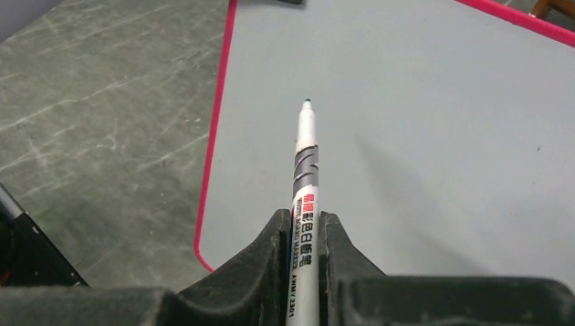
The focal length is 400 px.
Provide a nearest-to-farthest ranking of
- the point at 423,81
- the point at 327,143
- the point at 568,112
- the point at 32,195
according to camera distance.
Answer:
1. the point at 568,112
2. the point at 423,81
3. the point at 327,143
4. the point at 32,195

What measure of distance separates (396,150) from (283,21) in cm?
10.6

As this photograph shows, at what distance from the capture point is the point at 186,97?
0.53m

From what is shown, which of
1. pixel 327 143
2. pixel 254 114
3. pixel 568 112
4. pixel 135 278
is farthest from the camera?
pixel 135 278

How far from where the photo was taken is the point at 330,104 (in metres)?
0.26

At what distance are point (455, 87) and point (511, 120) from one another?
0.03m

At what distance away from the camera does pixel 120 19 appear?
60.2 cm

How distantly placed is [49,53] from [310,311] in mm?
617

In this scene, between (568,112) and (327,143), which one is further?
(327,143)

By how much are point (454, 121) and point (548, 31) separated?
0.200 feet

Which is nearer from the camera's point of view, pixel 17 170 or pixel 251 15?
pixel 251 15

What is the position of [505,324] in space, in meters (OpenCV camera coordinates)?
(0.018, 0.013, 0.031)

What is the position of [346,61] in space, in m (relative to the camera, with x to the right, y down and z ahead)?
(0.036, -0.061, 0.237)

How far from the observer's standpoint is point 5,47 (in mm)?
604

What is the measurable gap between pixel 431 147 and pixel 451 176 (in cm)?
2.1

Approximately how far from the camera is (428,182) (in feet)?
0.76

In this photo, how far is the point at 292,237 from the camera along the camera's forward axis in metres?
0.13

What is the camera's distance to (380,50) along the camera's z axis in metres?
0.22

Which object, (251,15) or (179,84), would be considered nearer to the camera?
(251,15)

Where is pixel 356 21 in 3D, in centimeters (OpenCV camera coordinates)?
(3.9, -8.0, 22.3)

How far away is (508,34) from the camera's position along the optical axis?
184mm

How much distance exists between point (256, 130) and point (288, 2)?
0.310 ft

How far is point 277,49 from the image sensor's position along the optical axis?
258 mm
